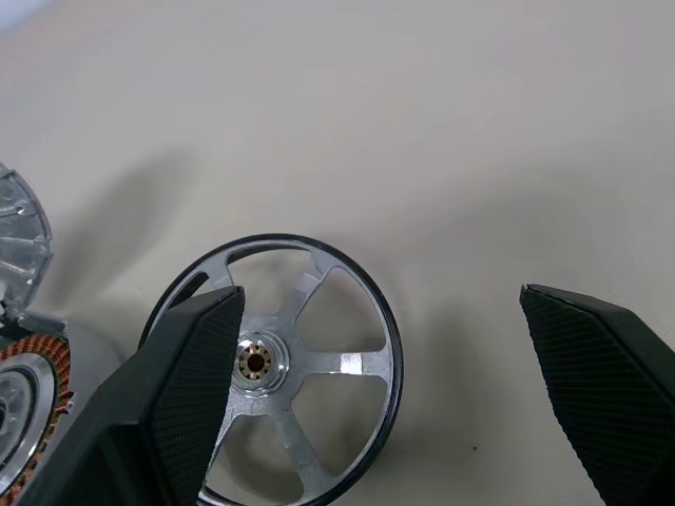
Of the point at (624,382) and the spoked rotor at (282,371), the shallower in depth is the point at (624,382).
